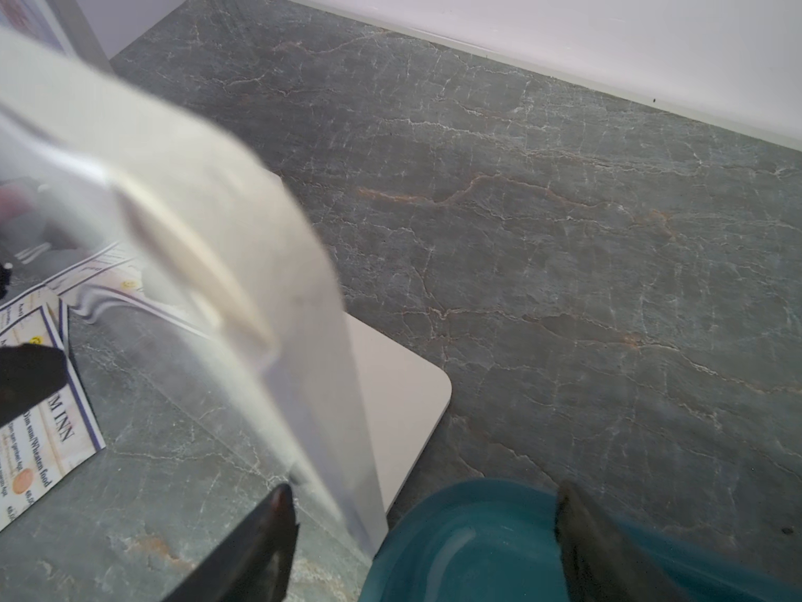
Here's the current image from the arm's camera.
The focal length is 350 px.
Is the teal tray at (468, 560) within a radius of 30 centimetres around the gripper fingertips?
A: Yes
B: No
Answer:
A: Yes
